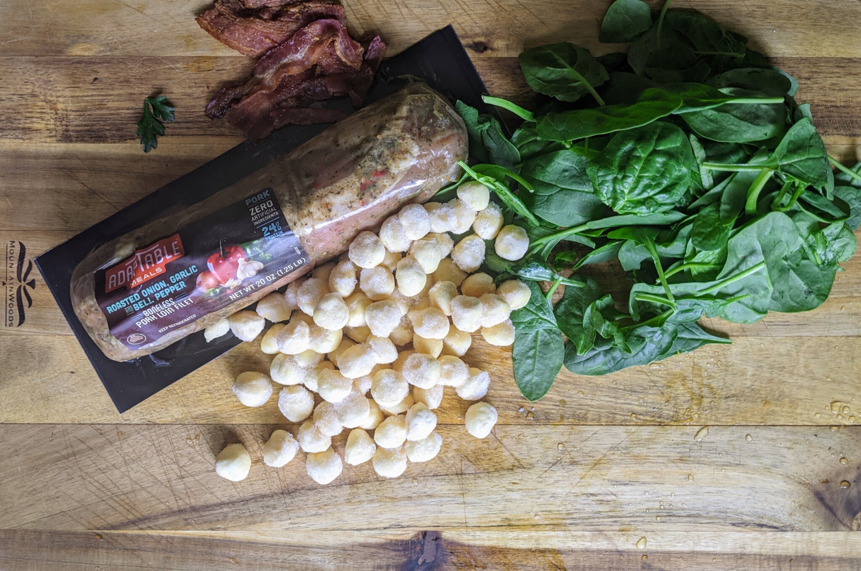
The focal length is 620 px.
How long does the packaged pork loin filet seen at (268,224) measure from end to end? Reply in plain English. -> My estimate is 10.2 inches.
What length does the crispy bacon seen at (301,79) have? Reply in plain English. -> 5.0 inches, roughly.
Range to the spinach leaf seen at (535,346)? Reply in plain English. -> Its depth is about 16.7 inches.
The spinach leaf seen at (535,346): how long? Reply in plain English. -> I'd guess 3.1 inches.
